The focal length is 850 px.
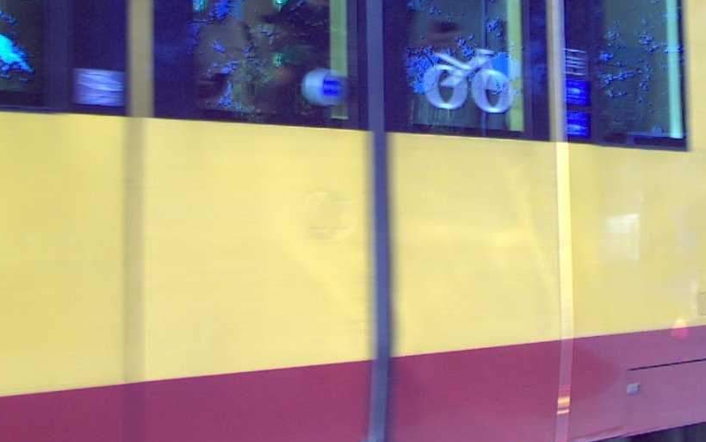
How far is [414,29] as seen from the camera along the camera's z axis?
9.38ft

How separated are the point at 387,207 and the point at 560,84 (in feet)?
2.82

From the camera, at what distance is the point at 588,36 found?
3.05m

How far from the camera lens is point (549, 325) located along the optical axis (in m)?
2.97

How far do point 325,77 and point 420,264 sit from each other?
65 cm

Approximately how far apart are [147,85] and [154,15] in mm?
192

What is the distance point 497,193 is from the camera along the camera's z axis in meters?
2.84

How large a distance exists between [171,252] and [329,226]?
49 centimetres

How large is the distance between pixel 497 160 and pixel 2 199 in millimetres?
1581

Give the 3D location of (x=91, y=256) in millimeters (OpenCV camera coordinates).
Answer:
(-653, 85, 2085)

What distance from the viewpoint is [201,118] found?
2258 millimetres

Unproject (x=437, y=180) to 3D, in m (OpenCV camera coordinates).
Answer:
(0.27, -0.12, 2.71)

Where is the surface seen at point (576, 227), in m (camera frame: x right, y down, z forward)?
(0.79, 0.02, 3.06)

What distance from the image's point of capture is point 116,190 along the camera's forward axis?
212cm

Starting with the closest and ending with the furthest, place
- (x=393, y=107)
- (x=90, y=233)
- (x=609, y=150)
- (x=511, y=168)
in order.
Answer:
(x=90, y=233) < (x=393, y=107) < (x=511, y=168) < (x=609, y=150)

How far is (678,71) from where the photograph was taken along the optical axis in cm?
337

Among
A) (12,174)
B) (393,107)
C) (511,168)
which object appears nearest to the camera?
(12,174)

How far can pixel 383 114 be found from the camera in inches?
102

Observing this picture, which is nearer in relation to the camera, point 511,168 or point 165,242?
point 165,242

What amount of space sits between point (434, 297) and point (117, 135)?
1.11 metres

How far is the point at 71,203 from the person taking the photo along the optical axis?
6.76 feet

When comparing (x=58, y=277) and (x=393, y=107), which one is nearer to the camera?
(x=58, y=277)

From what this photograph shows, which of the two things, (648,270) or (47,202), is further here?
(648,270)
